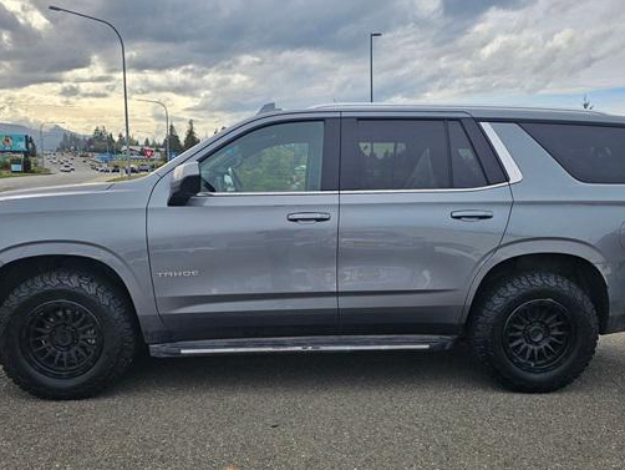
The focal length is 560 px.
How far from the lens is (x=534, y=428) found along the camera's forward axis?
3186mm

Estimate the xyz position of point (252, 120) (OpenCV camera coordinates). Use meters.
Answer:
(-0.40, -0.76, 3.75)

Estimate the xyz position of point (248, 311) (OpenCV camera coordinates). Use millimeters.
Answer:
(-411, 488, 3567)

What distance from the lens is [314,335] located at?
371 centimetres

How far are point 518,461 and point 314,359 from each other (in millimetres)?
1905

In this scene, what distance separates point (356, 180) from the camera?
366 centimetres

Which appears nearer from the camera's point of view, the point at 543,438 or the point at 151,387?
the point at 543,438

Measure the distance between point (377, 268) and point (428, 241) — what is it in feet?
1.21

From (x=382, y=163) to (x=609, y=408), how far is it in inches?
83.3

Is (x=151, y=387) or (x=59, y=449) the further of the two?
(x=151, y=387)

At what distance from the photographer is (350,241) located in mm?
3538

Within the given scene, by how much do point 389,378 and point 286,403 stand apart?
0.85m

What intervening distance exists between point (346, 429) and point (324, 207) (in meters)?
1.36

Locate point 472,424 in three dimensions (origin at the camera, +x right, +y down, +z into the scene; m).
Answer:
(0.94, 1.11, 3.23)

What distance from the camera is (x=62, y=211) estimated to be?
3.51 metres

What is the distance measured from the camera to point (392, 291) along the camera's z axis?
11.9 feet

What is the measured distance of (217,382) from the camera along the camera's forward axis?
154 inches

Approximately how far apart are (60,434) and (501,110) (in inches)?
136

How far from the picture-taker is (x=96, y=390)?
3.59 metres

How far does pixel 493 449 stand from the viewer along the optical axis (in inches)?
116
